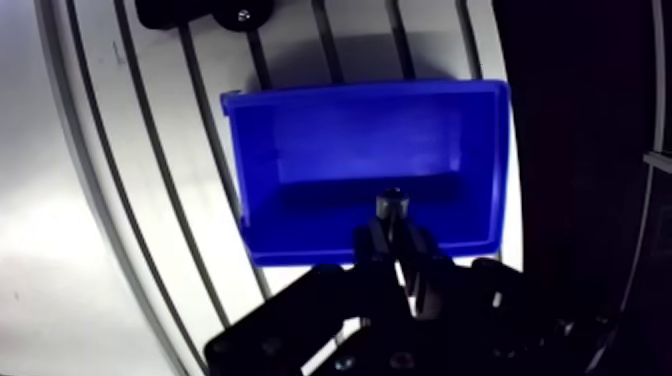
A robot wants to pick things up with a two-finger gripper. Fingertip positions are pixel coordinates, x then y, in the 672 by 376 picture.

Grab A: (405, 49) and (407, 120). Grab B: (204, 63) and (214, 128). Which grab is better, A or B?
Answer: A

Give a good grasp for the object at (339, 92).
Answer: [[359, 61], [363, 111]]

